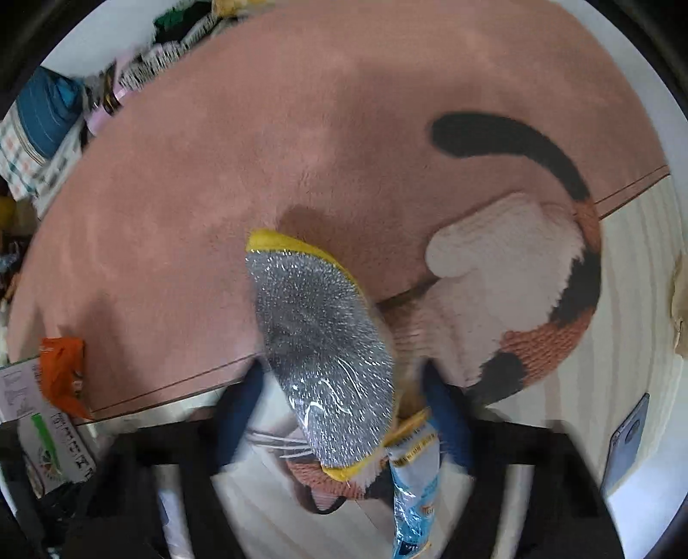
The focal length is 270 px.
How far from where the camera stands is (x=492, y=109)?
10.8 centimetres

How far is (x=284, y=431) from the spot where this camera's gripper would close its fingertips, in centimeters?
5.9

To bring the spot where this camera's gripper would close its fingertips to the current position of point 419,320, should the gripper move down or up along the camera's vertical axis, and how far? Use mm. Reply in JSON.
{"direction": "up", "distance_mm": 23}

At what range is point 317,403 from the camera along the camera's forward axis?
10.5cm

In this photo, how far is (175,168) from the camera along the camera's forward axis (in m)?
0.12

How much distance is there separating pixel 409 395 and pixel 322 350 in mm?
62

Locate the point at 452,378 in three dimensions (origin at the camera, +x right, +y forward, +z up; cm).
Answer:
(6.0, 12.9, -4.7)

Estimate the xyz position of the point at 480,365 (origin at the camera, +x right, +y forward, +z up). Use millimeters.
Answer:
(76, 127, -40)

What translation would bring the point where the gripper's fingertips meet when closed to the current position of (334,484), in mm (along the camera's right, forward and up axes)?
(-6, 15, -93)

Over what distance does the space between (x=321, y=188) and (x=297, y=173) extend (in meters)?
0.01

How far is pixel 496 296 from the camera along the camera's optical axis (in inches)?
4.79

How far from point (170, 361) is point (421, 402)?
15.5 cm

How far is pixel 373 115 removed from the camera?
0.376ft

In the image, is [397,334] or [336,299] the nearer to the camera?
[336,299]

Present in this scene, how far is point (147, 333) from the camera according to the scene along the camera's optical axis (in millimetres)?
140

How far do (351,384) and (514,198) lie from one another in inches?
4.93

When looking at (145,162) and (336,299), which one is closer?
(336,299)

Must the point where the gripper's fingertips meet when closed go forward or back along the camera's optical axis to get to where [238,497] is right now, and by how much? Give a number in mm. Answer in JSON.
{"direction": "forward", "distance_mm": 25}

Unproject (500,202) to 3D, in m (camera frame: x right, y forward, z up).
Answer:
(0.083, 0.115, 0.047)

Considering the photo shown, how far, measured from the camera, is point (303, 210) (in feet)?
0.41

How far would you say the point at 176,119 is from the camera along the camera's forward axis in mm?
121

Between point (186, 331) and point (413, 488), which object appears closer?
point (413, 488)

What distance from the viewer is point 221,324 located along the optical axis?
0.441 feet

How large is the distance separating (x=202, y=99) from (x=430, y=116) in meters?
0.14

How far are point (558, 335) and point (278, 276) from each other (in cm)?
16.2
